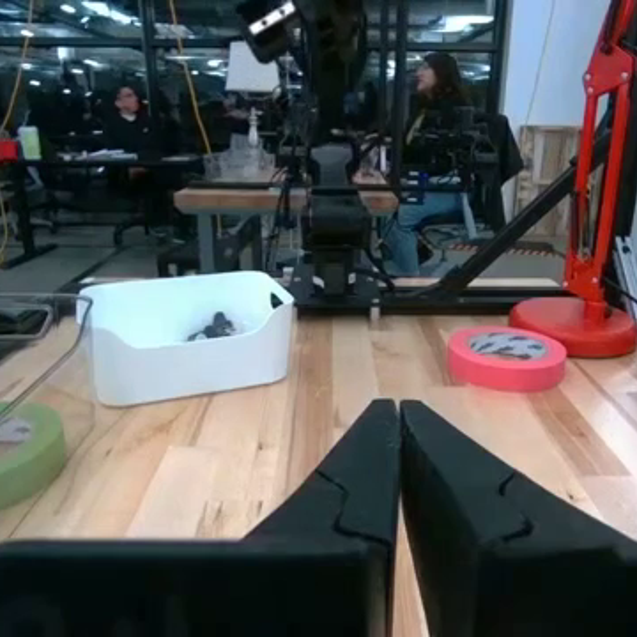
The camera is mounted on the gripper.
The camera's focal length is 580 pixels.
[request] In an upside-down mirrored copy of this picture, flipped only top to bottom, which half holds the white bin at x=153, y=365: right or left?
[reply] left
[request] To move the white bin at x=153, y=365 farther from the frame's centre, would a right or left pan of the camera help?
[reply] right
[request] In a list sorted by increasing x-coordinate, would an object exactly at the image centre come before or after the pink roll?
[reply] before
